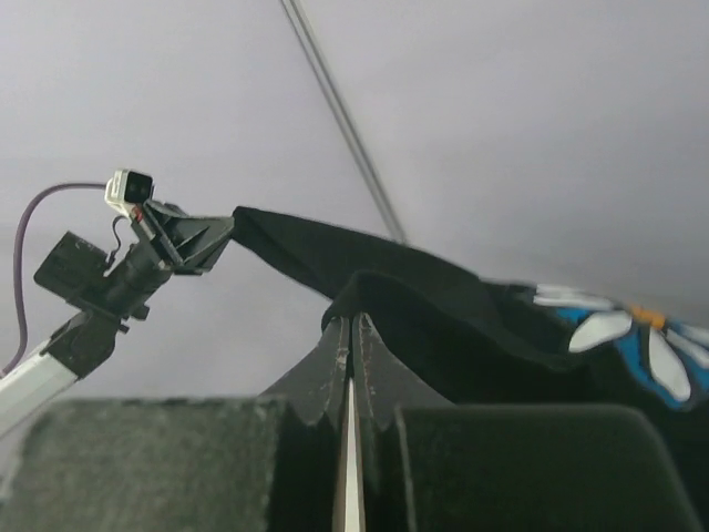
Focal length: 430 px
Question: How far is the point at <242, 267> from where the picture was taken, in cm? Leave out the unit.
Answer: 92.9

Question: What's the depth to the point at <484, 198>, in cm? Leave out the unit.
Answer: 74.3

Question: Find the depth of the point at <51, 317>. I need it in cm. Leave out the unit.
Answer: 78.1

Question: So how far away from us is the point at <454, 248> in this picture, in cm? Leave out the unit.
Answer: 91.6

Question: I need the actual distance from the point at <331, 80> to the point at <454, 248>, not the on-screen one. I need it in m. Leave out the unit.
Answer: 0.439

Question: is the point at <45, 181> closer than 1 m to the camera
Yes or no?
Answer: Yes

